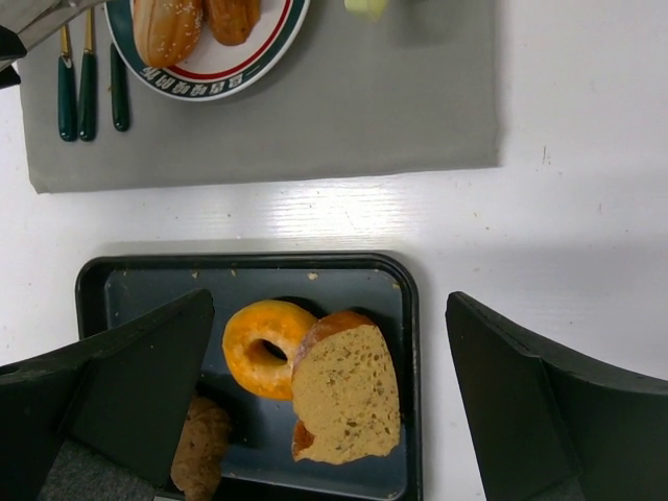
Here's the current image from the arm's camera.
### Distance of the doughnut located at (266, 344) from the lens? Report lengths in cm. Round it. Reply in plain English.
The doughnut located at (266, 344) has a depth from the camera of 37 centimetres.

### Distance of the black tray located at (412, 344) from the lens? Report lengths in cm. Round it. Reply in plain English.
The black tray located at (412, 344) has a depth from the camera of 32 centimetres.

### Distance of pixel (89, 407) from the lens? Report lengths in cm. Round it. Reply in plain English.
Pixel (89, 407) has a depth from the camera of 8 centimetres.

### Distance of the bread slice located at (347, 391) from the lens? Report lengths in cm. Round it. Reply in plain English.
The bread slice located at (347, 391) has a depth from the camera of 32 centimetres.

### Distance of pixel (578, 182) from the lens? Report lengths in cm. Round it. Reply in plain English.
Pixel (578, 182) has a depth from the camera of 30 centimetres.

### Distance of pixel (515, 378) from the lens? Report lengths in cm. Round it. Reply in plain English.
Pixel (515, 378) has a depth from the camera of 9 centimetres.

